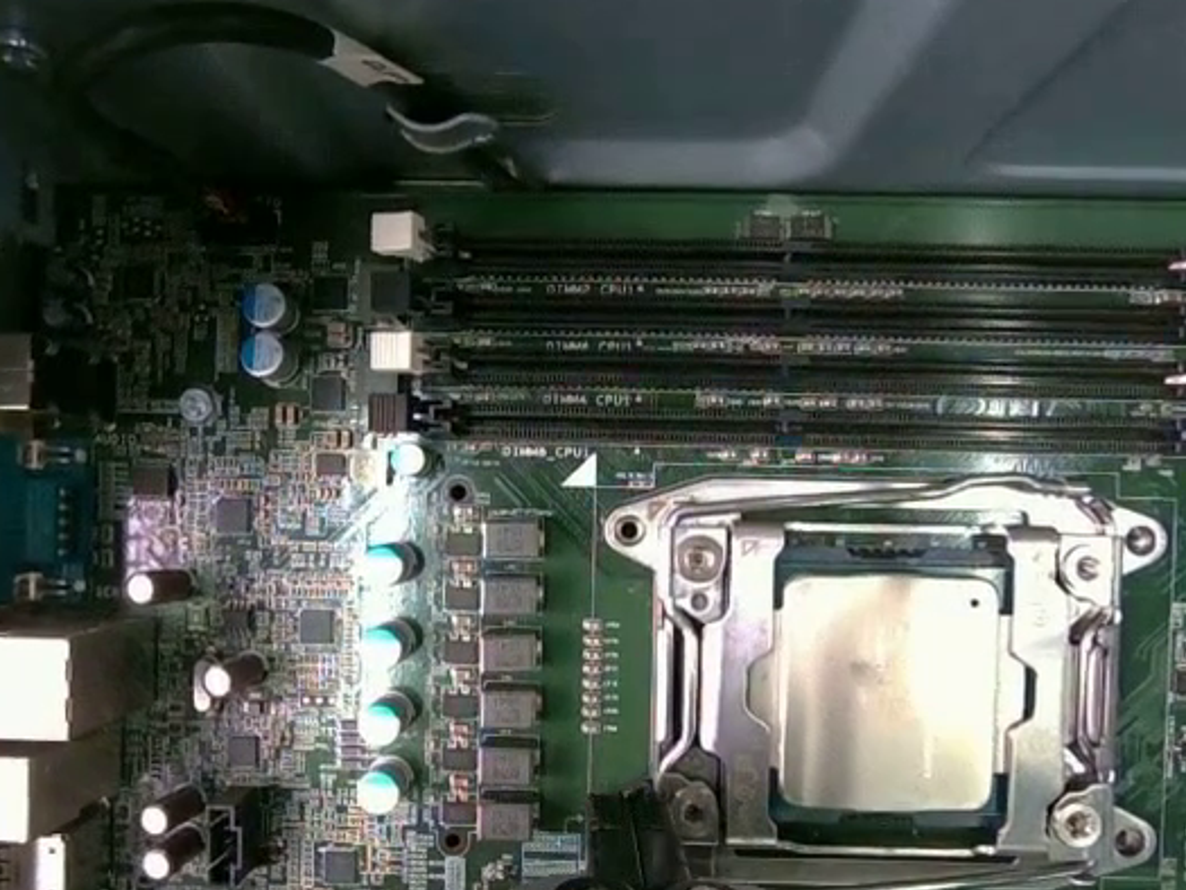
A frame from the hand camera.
Does the silvery square cpu measure more than 2.2 cm in width? Write 1 for yes and 0 for no.

1

Horizontally speaking, does the silvery square cpu need to move left or right to be in the middle of the image?

Left

